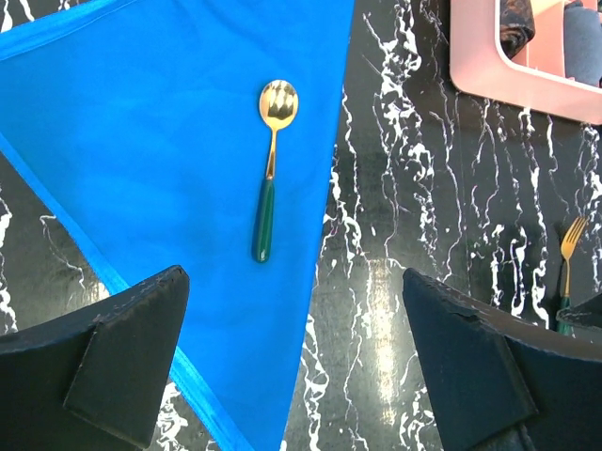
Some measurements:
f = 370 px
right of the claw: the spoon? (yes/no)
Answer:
No.
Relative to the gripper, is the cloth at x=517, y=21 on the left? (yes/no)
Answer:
No.
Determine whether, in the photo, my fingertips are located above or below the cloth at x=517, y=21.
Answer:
Below.
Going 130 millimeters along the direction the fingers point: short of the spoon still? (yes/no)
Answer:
Yes.
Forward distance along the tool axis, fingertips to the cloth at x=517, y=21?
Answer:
About 339 millimeters.
